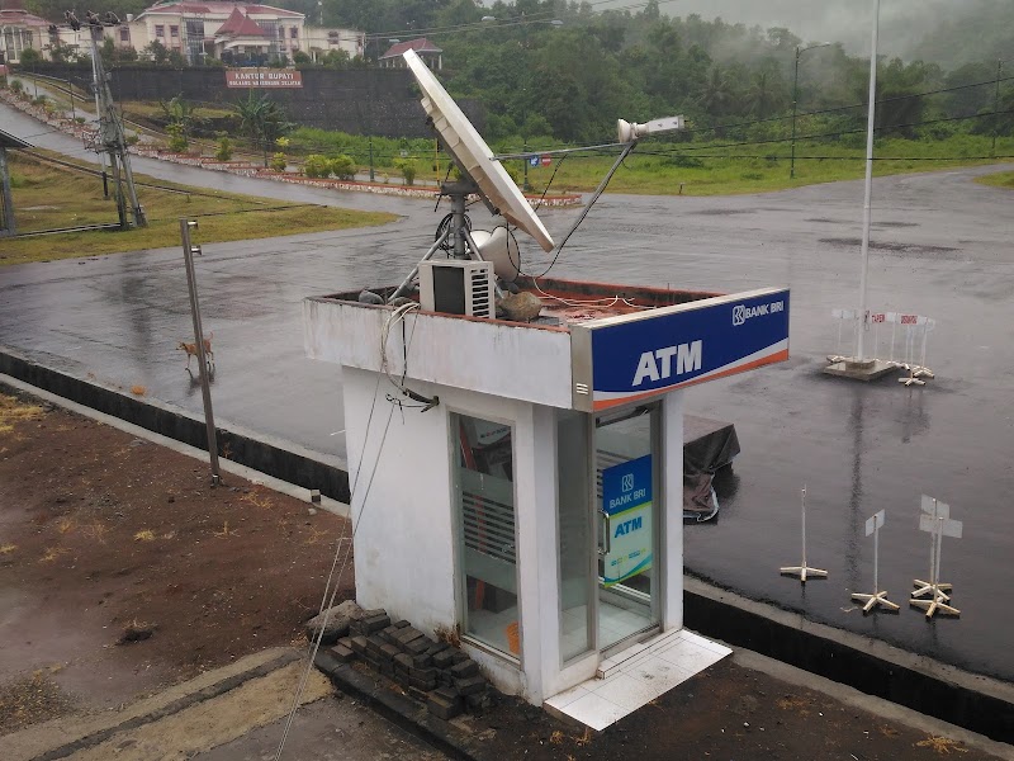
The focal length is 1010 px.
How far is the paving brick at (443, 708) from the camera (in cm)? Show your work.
Opposite edges: (426, 702), (458, 714)
Real size ≈ 23.8 cm
Size in the image = √((458 − 426)² + (714 − 702)²) = 34 px
Distance from the camera = focal length × real size / size in the image = 1010 × 23.8 / 34 = 707.0 cm
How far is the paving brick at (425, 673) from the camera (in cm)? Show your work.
Opposite edges: (408, 674), (437, 674)
Real size ≈ 20.8 cm
Size in the image = 437 − 408 = 29 px
Distance from the camera = focal length × real size / size in the image = 1010 × 20.8 / 29 = 724.4 cm
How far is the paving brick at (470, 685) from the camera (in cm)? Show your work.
Opposite edges: (455, 688), (486, 683)
Real size ≈ 22.3 cm
Size in the image = √((486 − 455)² + (688 − 683)²) = 31 px
Distance from the camera = focal length × real size / size in the image = 1010 × 22.3 / 31 = 726.5 cm
